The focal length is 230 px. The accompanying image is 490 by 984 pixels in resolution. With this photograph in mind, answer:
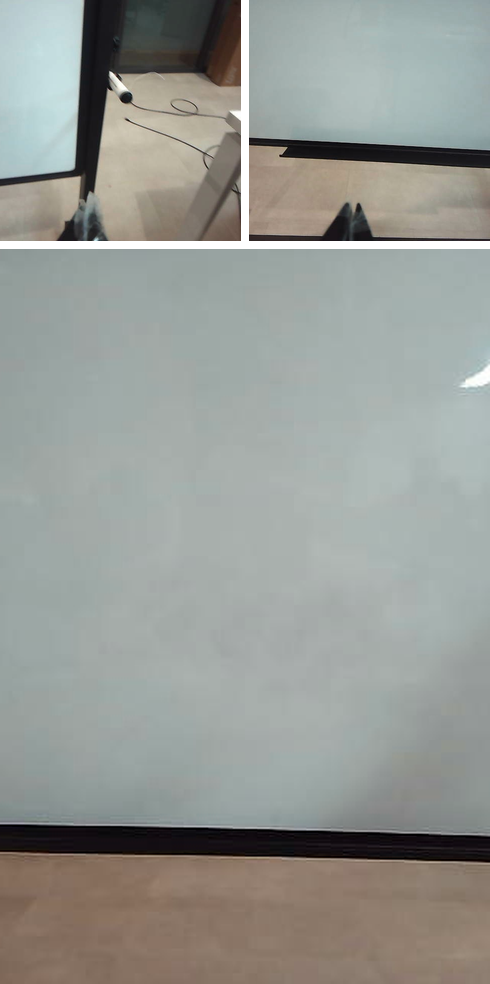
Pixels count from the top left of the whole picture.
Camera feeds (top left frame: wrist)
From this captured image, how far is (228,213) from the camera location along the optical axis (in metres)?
1.164

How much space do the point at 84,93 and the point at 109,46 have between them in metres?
0.071

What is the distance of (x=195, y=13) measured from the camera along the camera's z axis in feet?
8.027

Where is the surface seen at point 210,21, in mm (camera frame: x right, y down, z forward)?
(974, -1076, 2556)

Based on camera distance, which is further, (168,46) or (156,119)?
(168,46)

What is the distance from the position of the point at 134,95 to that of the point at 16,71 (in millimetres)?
1915

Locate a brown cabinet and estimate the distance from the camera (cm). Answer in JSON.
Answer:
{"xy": [237, 40], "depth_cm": 236.2}

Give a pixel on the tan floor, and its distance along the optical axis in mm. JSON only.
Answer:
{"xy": [155, 165], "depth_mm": 1369}

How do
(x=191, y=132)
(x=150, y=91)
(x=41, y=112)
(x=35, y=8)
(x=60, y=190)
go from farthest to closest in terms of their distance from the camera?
(x=150, y=91)
(x=191, y=132)
(x=60, y=190)
(x=41, y=112)
(x=35, y=8)

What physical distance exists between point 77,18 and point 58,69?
6.4 centimetres

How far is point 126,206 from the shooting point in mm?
1099

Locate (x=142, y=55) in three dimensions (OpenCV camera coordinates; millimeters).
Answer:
(244, -720, 2525)

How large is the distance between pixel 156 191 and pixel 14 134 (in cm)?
101.7

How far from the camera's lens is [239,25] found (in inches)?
91.55

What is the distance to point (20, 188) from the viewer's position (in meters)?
1.179

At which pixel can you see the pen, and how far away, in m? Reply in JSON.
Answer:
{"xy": [119, 86], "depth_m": 0.282}

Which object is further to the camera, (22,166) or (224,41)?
(224,41)

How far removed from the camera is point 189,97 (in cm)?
228.1

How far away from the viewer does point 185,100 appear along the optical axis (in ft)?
7.262

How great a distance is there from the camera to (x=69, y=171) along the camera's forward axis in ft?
1.238
